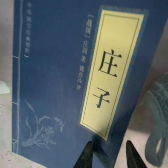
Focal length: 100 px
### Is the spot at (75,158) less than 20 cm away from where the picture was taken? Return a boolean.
true

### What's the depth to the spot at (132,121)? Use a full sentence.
The distance from the camera to the spot at (132,121) is 10.0 cm.

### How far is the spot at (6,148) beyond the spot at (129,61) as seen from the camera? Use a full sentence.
Compared with the spot at (129,61), the spot at (6,148) is farther from the lens by 10.9 cm.

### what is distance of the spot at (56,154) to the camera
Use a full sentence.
From where the picture was taken, the spot at (56,154) is about 13.4 cm away.

